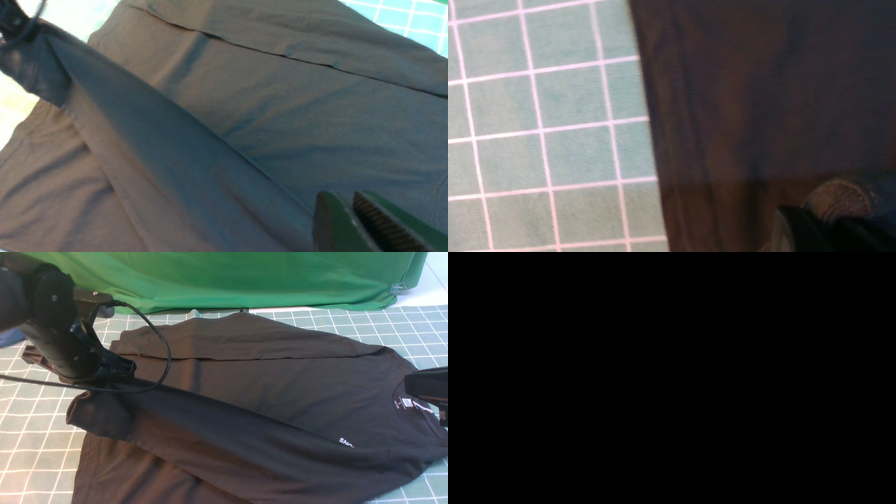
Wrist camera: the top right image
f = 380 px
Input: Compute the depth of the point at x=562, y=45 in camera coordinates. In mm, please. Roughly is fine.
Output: 244 millimeters.
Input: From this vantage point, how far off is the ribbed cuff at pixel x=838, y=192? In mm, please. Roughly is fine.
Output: The camera is 120 millimeters from the ribbed cuff at pixel x=838, y=192.
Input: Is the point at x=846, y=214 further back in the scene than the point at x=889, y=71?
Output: no
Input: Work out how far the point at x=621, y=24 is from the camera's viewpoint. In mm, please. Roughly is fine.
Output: I'd estimate 240 millimeters.
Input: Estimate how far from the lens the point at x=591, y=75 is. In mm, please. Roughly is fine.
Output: The depth is 243 millimeters.
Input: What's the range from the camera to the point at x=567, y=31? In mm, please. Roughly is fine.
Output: I'd say 243 millimeters.
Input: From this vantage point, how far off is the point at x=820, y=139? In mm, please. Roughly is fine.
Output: I'd say 221 millimeters.
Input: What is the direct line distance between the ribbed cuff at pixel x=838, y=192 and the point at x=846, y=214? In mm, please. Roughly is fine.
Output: Approximately 10 millimeters.
